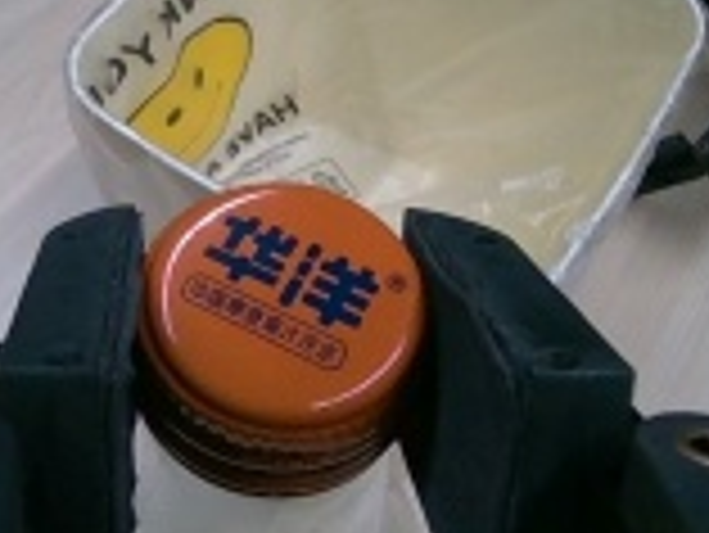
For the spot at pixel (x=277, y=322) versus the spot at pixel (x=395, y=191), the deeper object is the spot at pixel (x=395, y=191).
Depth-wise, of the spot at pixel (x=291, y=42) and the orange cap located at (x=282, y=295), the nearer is the orange cap located at (x=282, y=295).
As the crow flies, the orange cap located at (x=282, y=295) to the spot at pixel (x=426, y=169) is 350mm.
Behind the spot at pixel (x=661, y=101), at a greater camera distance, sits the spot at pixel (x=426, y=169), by 134mm.
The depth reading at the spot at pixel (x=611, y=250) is 450mm.
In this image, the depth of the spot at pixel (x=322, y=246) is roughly 97mm.
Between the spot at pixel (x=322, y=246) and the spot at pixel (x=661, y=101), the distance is 231mm.
